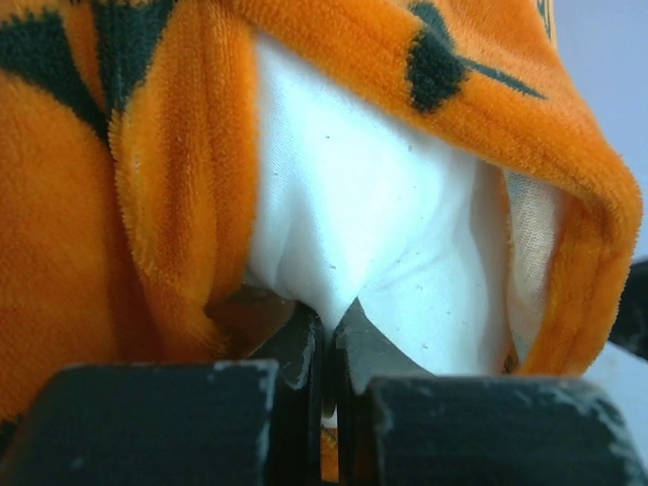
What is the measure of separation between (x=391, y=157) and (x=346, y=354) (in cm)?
6.6

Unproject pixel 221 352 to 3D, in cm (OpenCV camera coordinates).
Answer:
(-3.2, 3.2, 11.6)

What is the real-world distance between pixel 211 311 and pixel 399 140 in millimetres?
78

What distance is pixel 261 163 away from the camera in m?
0.109

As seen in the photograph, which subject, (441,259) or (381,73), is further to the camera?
(441,259)

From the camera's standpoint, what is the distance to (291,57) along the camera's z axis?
106 mm

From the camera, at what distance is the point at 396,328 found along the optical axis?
0.149 m

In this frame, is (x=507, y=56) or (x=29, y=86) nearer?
(x=29, y=86)

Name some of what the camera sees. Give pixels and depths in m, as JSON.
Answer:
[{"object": "plump white fabric pillow", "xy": [395, 224], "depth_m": 0.130}]

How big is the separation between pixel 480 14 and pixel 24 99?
0.133 meters

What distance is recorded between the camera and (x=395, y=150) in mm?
122

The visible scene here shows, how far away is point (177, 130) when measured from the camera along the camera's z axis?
0.331 ft

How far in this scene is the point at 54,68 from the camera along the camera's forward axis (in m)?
0.094

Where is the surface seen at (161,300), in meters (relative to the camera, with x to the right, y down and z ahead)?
(-0.046, 0.015, 0.107)

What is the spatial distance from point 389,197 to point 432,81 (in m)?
0.036

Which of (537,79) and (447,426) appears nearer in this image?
(447,426)

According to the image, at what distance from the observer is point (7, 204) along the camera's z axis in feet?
0.296

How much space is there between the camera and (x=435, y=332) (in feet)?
0.509
